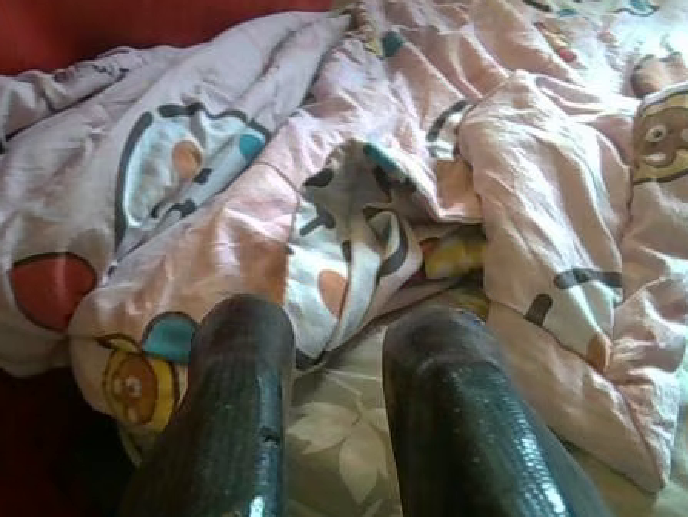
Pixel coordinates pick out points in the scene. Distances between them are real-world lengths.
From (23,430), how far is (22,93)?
383mm

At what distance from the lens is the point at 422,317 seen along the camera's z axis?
0.094 m

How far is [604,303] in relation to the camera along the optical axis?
0.397 m

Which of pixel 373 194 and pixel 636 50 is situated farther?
pixel 636 50

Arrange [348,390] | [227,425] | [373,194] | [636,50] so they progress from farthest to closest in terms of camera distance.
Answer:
1. [636,50]
2. [373,194]
3. [348,390]
4. [227,425]

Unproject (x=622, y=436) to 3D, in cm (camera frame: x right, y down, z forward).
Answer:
(15.6, 10.1, 35.4)

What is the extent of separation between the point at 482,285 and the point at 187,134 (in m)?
0.261

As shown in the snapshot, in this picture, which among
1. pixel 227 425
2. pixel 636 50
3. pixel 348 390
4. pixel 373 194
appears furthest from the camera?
pixel 636 50

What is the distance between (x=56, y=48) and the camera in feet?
1.682

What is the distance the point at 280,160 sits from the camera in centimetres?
49.9

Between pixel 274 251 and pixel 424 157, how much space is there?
0.216m

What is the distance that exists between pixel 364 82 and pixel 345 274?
32.0 centimetres

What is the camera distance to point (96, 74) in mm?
508

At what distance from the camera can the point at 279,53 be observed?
0.645 metres

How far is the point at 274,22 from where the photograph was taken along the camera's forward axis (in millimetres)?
708

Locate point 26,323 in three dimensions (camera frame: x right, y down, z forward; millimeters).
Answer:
(-231, 47, 427)

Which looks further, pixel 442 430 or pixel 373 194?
pixel 373 194

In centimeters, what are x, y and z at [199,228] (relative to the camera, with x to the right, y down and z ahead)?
(-10.4, -2.1, 43.6)

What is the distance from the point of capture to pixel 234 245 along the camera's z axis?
0.425 metres

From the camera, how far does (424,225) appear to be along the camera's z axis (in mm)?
449

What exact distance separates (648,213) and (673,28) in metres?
0.596

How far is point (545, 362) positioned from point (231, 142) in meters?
0.306

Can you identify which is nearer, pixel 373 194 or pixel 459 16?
pixel 373 194
